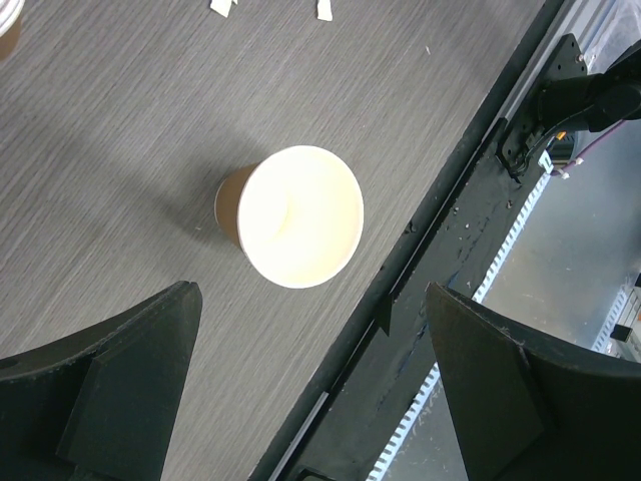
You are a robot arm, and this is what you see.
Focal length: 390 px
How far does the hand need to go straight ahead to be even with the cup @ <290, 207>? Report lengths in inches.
6 inches
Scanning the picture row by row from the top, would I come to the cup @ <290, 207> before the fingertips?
yes
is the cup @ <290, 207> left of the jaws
yes
